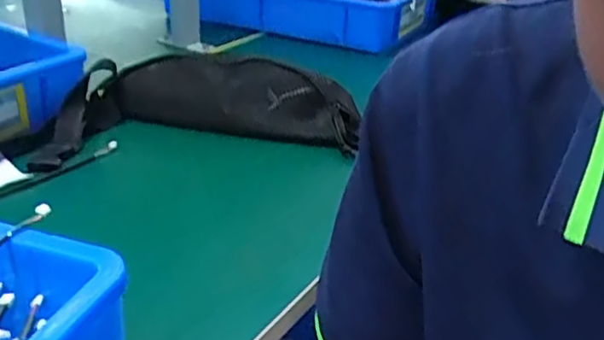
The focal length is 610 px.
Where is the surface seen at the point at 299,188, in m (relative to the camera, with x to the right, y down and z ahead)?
(-0.002, 0.019, 0.626)

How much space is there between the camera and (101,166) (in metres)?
0.590

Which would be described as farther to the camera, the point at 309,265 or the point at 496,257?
the point at 309,265

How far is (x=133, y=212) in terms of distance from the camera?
0.605 meters

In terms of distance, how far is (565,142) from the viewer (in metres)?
0.251

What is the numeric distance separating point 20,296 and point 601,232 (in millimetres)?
309

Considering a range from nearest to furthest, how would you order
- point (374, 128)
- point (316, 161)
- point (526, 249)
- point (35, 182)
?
1. point (526, 249)
2. point (374, 128)
3. point (35, 182)
4. point (316, 161)

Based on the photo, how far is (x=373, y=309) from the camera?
1.124 ft

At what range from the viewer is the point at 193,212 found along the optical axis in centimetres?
62.8

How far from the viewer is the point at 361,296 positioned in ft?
1.143

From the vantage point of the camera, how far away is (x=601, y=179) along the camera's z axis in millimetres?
237

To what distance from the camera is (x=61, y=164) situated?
56.2cm

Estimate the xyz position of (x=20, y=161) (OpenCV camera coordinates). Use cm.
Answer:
(-26.8, -0.8, 58.2)

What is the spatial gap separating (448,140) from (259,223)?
1.225 feet

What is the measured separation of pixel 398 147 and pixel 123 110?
1.419ft

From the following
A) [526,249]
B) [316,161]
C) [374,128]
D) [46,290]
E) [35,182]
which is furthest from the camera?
[316,161]

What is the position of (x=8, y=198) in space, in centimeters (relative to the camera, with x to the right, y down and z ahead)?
(-25.9, 2.5, 54.1)

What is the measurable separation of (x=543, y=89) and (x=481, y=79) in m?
0.028

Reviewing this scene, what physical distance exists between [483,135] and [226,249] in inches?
15.56

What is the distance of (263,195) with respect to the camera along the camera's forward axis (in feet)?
2.057

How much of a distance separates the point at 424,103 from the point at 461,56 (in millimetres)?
28

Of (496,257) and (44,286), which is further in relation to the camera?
(44,286)

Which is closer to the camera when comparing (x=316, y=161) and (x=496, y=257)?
(x=496, y=257)
